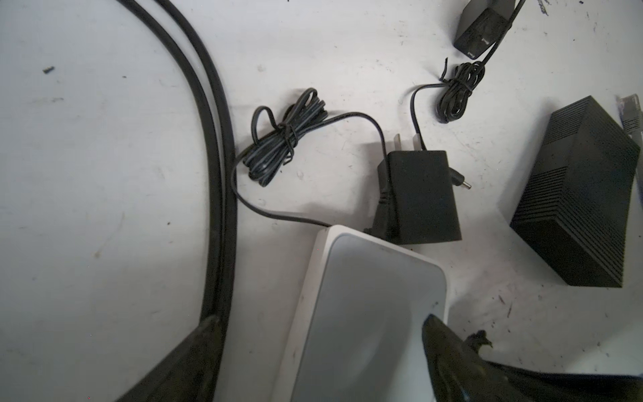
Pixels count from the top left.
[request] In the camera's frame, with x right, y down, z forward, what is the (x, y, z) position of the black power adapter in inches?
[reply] 2.2, 0.0, 4.8
